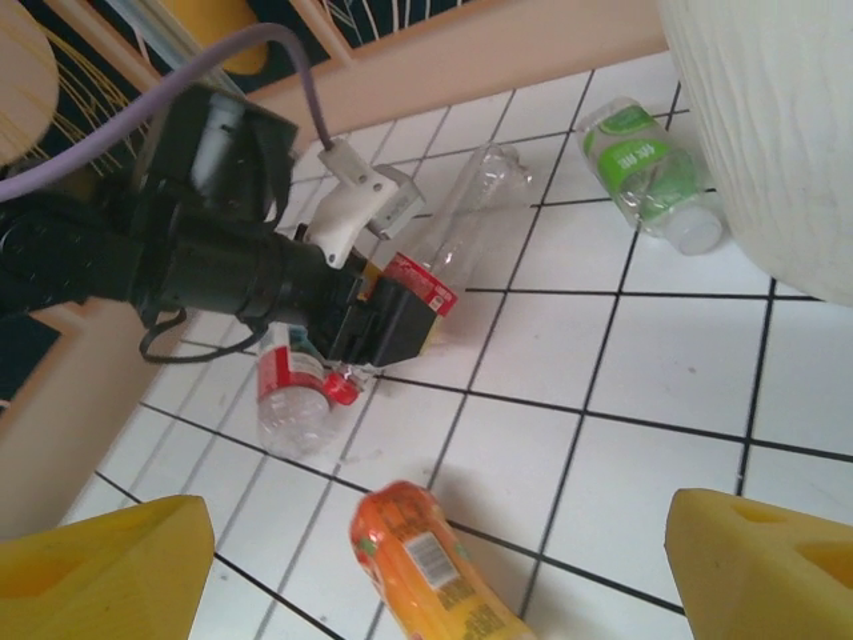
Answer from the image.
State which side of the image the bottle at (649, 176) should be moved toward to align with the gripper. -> left
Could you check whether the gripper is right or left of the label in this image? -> right
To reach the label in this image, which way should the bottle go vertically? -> down
